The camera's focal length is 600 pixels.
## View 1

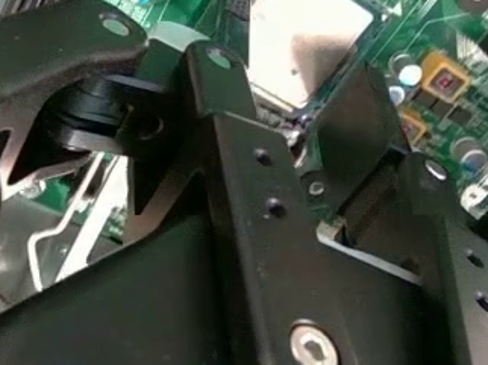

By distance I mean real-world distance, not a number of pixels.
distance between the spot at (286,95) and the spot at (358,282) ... 3 inches
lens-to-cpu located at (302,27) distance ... 6 inches
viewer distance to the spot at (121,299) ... 3 inches
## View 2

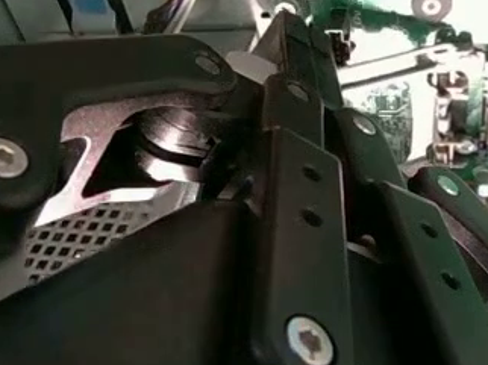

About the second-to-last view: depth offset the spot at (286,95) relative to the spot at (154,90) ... 2 inches
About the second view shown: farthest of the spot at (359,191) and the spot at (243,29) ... the spot at (243,29)
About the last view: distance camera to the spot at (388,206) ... 4 inches
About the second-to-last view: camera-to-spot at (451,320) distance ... 3 inches
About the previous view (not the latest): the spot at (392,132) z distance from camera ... 5 inches
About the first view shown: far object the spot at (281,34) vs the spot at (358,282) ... the spot at (281,34)
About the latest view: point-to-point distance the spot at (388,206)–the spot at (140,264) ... 2 inches
